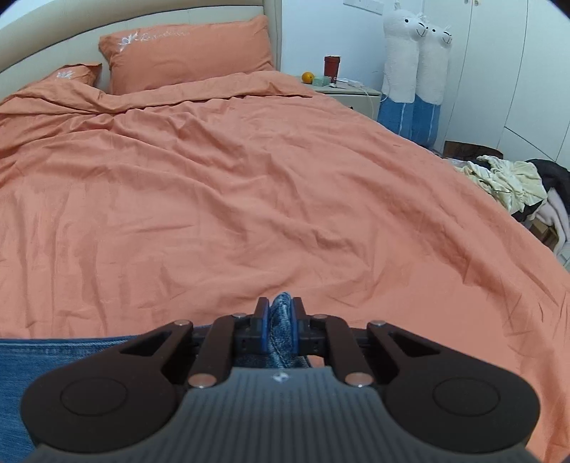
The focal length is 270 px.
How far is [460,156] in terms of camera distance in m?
1.424

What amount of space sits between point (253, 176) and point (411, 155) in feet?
1.009

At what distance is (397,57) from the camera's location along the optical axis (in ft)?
3.389

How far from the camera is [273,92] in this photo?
0.682 m

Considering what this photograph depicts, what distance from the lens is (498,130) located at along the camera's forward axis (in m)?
1.146

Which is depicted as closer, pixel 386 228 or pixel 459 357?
pixel 459 357

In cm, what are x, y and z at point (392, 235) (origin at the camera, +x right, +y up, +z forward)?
(11.8, 0.5, 27.1)

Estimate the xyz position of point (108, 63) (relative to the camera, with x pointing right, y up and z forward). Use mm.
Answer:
(-679, 684, 692)

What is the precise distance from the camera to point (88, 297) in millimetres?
197

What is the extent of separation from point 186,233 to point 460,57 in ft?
6.374

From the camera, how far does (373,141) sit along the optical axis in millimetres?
451

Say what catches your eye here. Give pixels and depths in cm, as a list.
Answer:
- nightstand (351, 93): 111.8 cm
- orange bed cover (214, 199): 29.4 cm

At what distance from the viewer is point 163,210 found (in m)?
0.288

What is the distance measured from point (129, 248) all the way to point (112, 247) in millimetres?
23

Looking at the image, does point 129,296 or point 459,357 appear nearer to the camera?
point 459,357

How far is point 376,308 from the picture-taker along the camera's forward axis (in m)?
0.215

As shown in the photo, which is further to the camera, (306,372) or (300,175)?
(300,175)

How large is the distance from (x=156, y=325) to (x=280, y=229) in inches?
5.77
